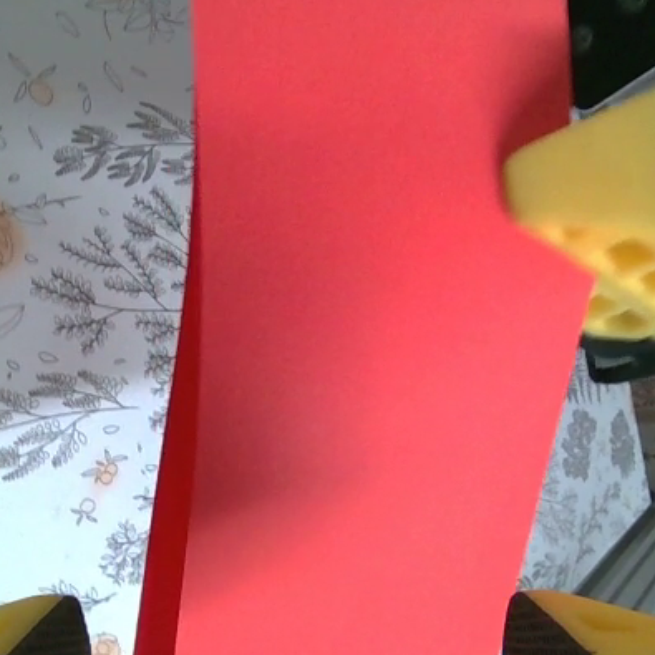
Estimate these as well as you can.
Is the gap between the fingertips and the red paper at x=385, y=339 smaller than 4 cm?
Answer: No.
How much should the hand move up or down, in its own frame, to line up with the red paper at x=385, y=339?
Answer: Up by 2.4 cm.
